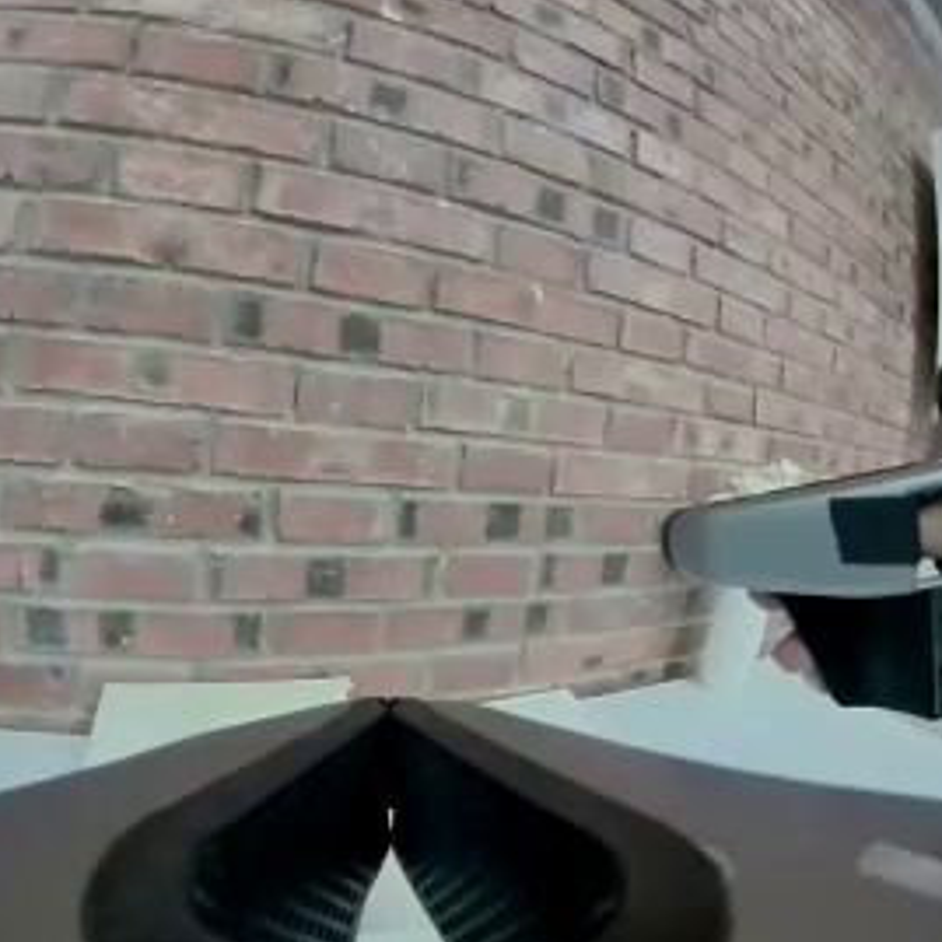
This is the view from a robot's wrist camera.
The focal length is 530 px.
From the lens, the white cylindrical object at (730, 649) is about 65.5 cm away.
